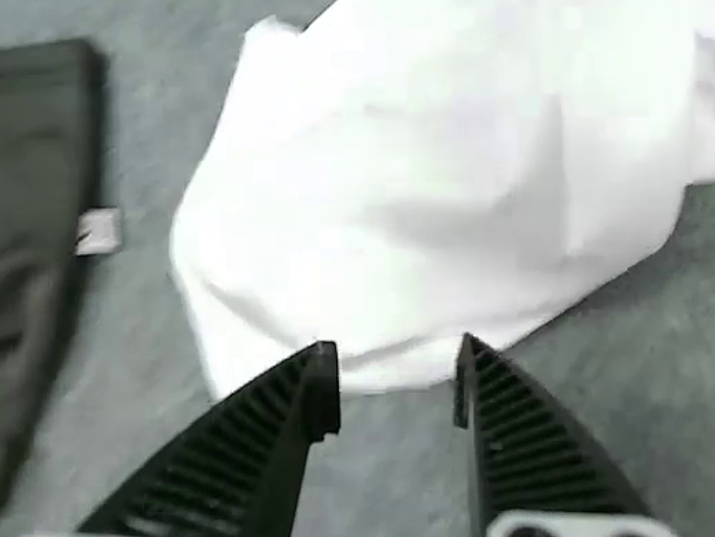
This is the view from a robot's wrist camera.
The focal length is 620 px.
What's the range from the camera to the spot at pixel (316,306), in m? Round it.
Somewhere near 0.22m.
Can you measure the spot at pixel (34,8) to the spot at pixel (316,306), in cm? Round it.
Around 18cm, point to point.
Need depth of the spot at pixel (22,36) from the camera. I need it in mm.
Maybe 265mm.
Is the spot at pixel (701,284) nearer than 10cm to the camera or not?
nope
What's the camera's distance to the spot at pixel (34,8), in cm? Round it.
Maybe 27cm.
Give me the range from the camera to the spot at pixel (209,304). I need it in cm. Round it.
Around 23cm.
